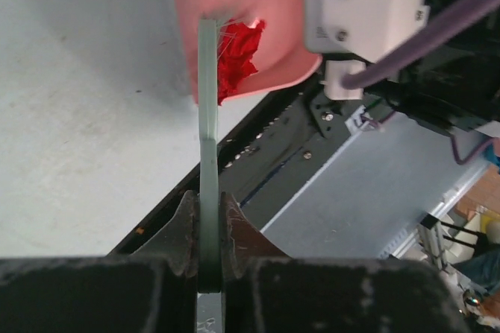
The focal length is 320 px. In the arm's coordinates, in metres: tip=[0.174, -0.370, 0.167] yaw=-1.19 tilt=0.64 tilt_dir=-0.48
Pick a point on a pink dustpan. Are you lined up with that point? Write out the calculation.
Pink dustpan: pixel (249, 0)
Where the gripper would land if it went straight down: (124, 105)
Gap right in the image ~ 0.120 m
Gap up in the image ~ 0.078 m
Image right, in the arm's axes = (cos(yaw), sin(yaw)) = (cos(-1.19), sin(-1.19)) = (0.372, -0.928)
Image up, in the arm's axes = (-sin(yaw), cos(yaw)) = (0.928, 0.372)
Move = gap right * image right + gap up * image up = 0.120 * (0.372, -0.928) + 0.078 * (0.928, 0.372) = (0.117, -0.082) m
Goal = tip + move = (0.174, -0.370) + (0.117, -0.082) = (0.291, -0.452) m
Length of the move = sqrt(0.117**2 + (-0.082)**2) = 0.143 m
Lined up (within 0.02 m)? 0.143 >= 0.02, so no
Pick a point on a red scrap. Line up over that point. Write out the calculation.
Red scrap: pixel (240, 37)
Where the gripper would land if it went straight down: (124, 105)
Gap right in the image ~ 0.108 m
Gap up in the image ~ 0.048 m
Image right, in the arm's axes = (cos(yaw), sin(yaw)) = (cos(-1.19), sin(-1.19)) = (0.372, -0.928)
Image up, in the arm's axes = (-sin(yaw), cos(yaw)) = (0.928, 0.372)
Move = gap right * image right + gap up * image up = 0.108 * (0.372, -0.928) + 0.048 * (0.928, 0.372) = (0.085, -0.082) m
Goal = tip + move = (0.174, -0.370) + (0.085, -0.082) = (0.259, -0.452) m
Length of the move = sqrt(0.085**2 + (-0.082)**2) = 0.118 m
Already lined up (within 0.02 m)? 0.118 >= 0.02, so no
